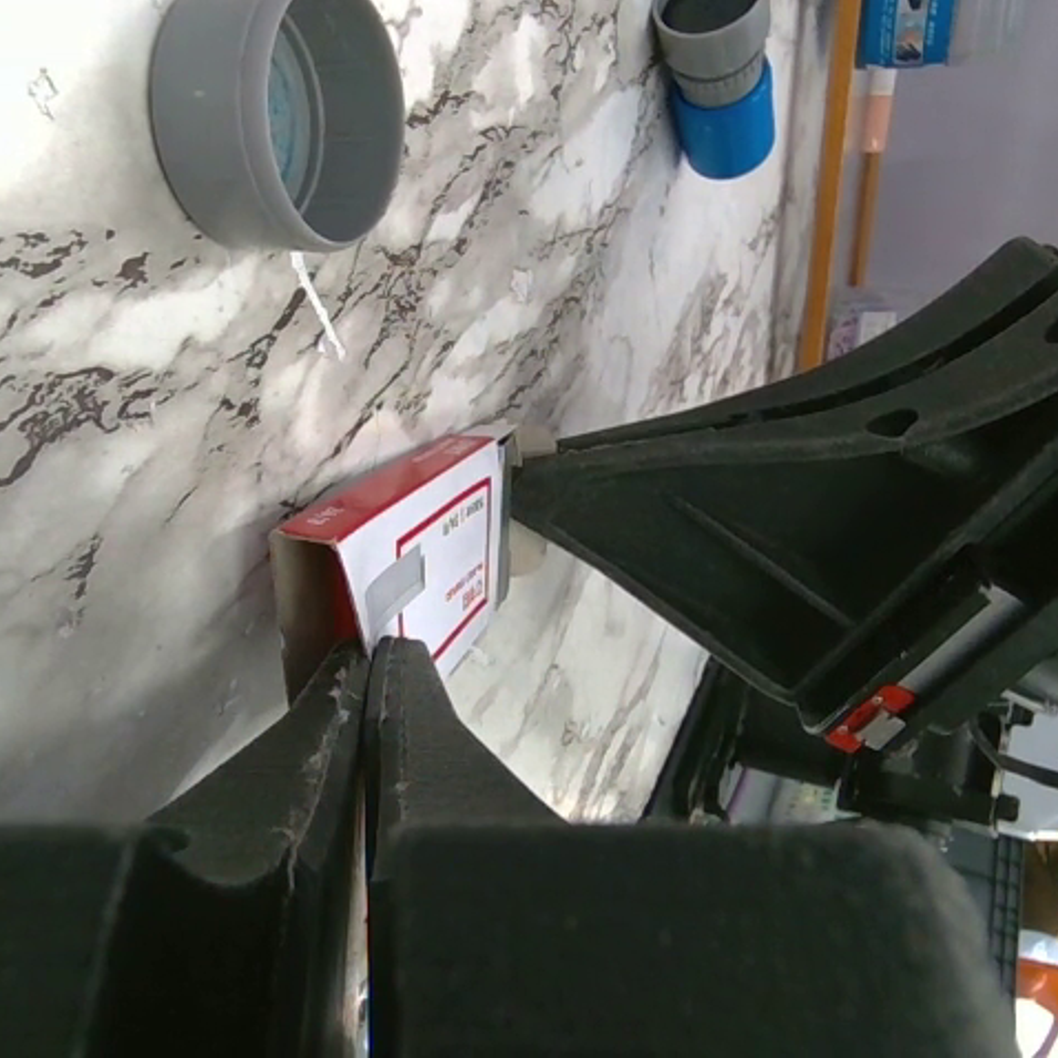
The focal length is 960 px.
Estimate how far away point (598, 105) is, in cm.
23.6
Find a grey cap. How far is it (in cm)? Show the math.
Position in the image: (713, 38)
Endpoints: (662, 52), (762, 52)
Size in pixels = 762 - 662 = 100 px
True size ≈ 2.7 cm
Depth = focal length × true size / size in pixels = 960 × 2.7 / 100 = 25.9 cm
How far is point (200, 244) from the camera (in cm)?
12.3
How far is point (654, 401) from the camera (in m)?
0.327
